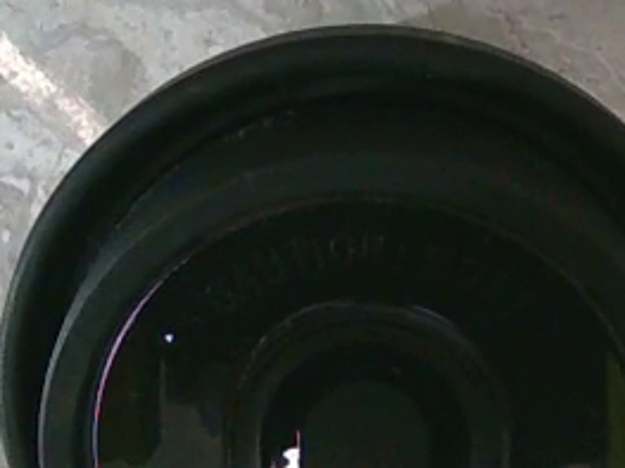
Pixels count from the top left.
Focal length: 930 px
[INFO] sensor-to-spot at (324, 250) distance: 9.5cm
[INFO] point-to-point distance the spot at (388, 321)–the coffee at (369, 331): 0.2cm
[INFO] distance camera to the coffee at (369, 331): 9.6cm
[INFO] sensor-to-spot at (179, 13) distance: 20.8cm
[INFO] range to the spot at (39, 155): 22.1cm
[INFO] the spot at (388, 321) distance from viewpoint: 9.6cm
